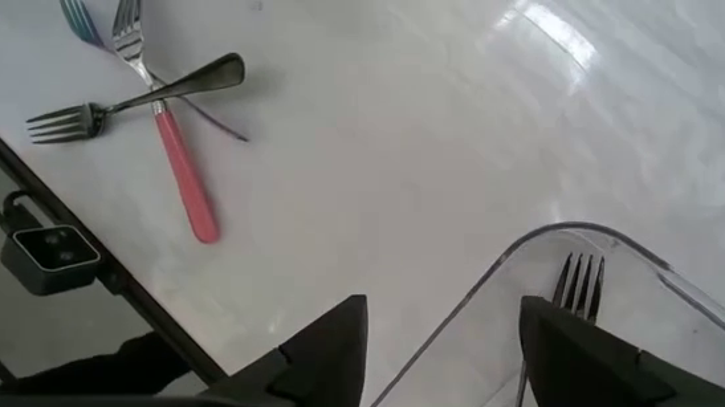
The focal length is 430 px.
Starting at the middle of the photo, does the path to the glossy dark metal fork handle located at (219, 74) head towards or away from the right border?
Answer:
Away from.
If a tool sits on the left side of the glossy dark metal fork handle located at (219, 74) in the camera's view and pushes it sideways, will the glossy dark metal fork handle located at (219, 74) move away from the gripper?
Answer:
No.
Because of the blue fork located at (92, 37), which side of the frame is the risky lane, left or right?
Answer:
Left.
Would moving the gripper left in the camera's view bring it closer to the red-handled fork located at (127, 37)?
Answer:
Yes.
